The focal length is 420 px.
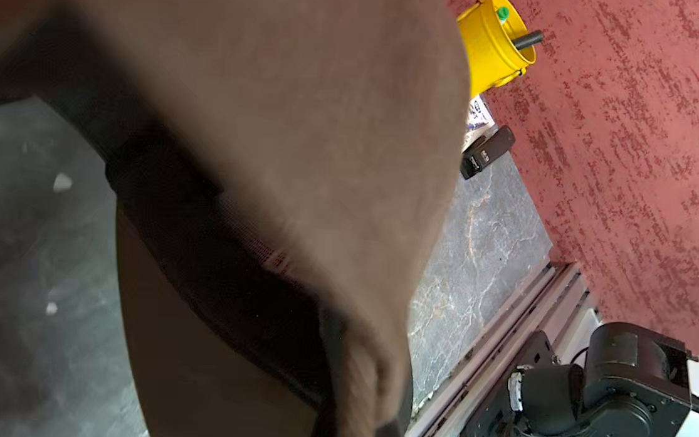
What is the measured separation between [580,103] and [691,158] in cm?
15.7

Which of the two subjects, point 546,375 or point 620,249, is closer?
point 546,375

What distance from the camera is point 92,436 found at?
21.4cm

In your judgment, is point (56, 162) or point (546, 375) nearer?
point (56, 162)

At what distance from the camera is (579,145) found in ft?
2.119

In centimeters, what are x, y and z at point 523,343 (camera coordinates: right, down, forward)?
(20.2, 13.2, 50.3)

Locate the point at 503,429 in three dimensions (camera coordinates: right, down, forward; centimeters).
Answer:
(14.2, 18.0, 41.1)

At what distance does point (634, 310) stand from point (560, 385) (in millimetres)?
351

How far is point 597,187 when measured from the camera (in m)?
0.645

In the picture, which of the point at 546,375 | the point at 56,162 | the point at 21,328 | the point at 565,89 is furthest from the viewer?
the point at 565,89

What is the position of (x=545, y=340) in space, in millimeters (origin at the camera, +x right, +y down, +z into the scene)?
(238, 135, 527)

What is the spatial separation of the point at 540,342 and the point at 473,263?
0.408 feet

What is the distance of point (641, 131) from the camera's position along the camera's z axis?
590 millimetres

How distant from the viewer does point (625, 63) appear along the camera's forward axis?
22.87 inches

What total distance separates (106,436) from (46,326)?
5.8cm

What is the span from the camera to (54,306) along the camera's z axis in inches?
8.50

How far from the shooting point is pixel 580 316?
640 millimetres

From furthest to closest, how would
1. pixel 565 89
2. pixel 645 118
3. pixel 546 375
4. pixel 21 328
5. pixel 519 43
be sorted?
pixel 565 89 > pixel 645 118 > pixel 519 43 > pixel 546 375 > pixel 21 328

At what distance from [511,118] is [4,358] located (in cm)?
69.9

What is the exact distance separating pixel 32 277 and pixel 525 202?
0.602 metres

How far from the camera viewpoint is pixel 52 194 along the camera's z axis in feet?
0.744

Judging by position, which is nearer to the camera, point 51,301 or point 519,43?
point 51,301

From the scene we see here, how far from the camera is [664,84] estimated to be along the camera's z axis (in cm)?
55.8
